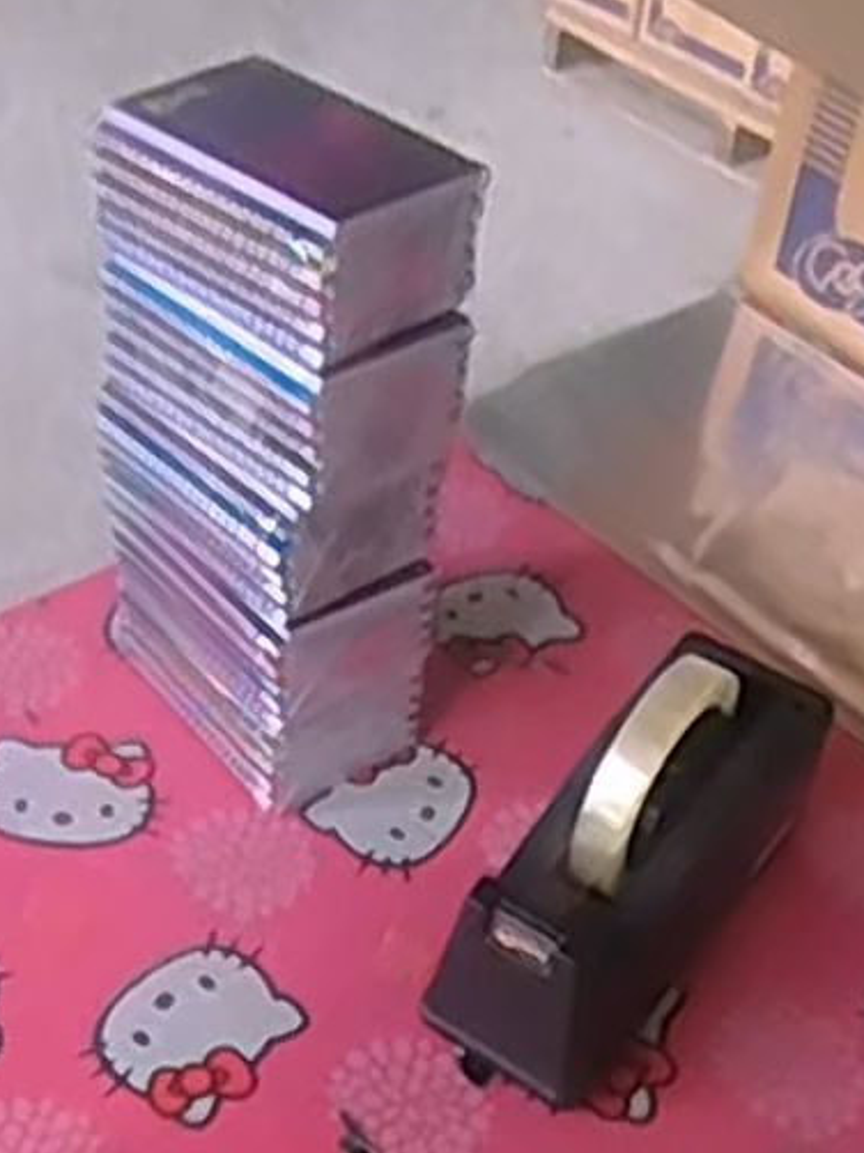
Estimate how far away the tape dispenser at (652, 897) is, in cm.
69.1
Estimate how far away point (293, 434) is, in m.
0.671
